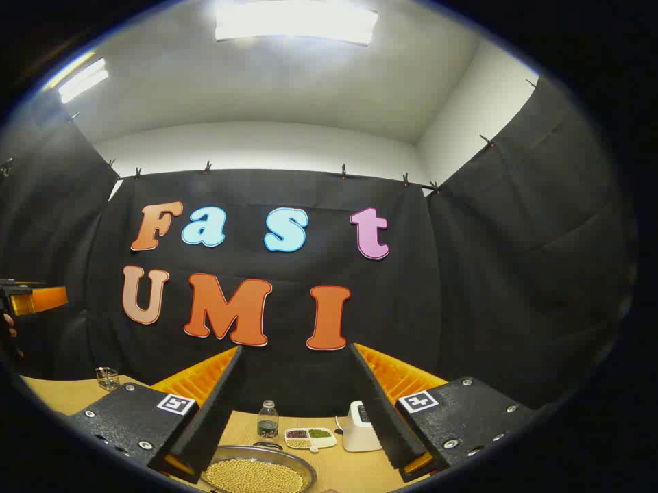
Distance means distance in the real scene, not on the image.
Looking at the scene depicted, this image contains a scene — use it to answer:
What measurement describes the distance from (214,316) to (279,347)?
22.6cm

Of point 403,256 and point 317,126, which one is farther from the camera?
point 317,126

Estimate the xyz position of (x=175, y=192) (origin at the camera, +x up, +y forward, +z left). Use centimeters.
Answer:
(27.3, 74.3, 64.4)

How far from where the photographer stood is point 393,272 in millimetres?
715

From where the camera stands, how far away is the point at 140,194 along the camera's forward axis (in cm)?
72.9

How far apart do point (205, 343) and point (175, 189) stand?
0.732 metres

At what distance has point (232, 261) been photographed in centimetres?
63.7

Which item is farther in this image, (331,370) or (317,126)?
(317,126)

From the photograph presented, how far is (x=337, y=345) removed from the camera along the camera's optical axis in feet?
1.960

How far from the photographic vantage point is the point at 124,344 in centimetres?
47.6

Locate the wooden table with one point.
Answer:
[61,394]

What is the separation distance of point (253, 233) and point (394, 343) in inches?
24.53

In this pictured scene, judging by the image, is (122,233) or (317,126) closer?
(122,233)

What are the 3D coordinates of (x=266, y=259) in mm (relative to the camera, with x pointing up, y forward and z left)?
(-45, 655, 191)

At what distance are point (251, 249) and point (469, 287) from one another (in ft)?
2.454

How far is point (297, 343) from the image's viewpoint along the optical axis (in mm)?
590

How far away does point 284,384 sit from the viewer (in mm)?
540

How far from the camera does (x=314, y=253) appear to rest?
682 mm
